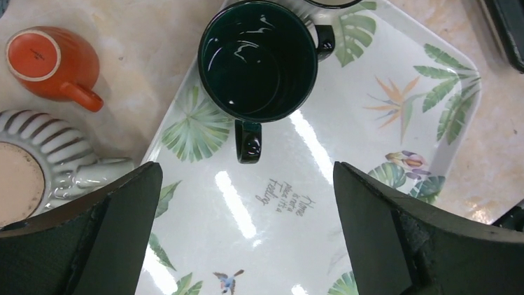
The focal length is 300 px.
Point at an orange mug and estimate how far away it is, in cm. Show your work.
Position in the image: (52, 60)
Edges: (48, 98), (67, 30)
Span in pixels = √((67 − 48)² + (98 − 30)²) = 71 px
True span ≈ 5.8 cm
Depth = focal length × true span / span in pixels = 300 × 5.8 / 71 = 24.5 cm
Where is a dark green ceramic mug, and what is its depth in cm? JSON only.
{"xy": [260, 54], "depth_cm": 29.5}
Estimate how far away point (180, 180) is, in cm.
29.7
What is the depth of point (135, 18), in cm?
28.6
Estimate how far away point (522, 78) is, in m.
0.380
